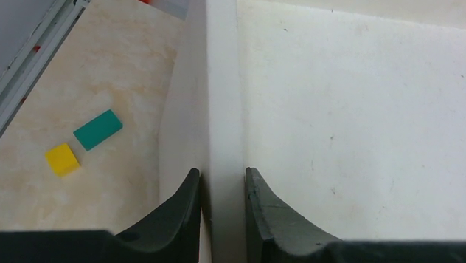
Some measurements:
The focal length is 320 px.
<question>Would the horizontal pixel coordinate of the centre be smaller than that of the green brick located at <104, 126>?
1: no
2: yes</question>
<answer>1: no</answer>
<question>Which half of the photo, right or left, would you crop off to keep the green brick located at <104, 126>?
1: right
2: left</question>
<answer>1: right</answer>
